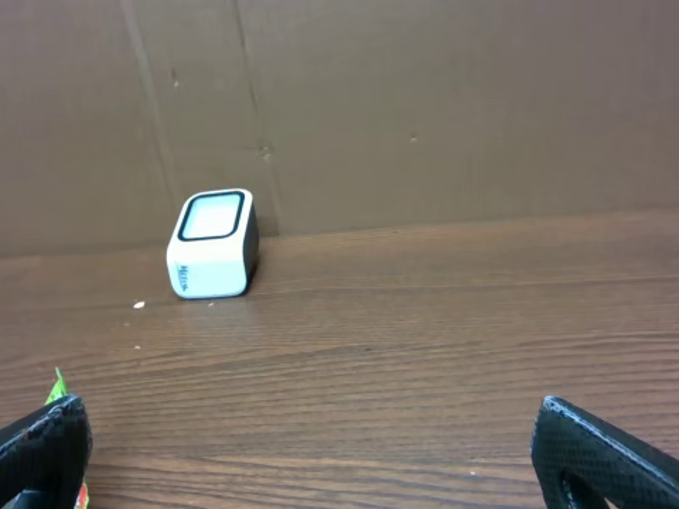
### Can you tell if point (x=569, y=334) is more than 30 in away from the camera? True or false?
false

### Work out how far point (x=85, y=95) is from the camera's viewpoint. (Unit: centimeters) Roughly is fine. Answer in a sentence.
The distance between the lens and point (x=85, y=95) is 59 cm.

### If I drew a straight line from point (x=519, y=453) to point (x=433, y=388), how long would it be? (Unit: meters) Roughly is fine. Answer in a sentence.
Taking depth into account, point (x=519, y=453) and point (x=433, y=388) are 0.08 m apart.

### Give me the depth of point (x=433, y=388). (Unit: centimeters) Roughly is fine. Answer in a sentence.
The z-distance from the camera to point (x=433, y=388) is 35 cm.

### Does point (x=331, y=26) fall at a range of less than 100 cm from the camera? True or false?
true

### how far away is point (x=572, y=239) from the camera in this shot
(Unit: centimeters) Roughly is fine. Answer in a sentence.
Point (x=572, y=239) sits 54 cm from the camera.

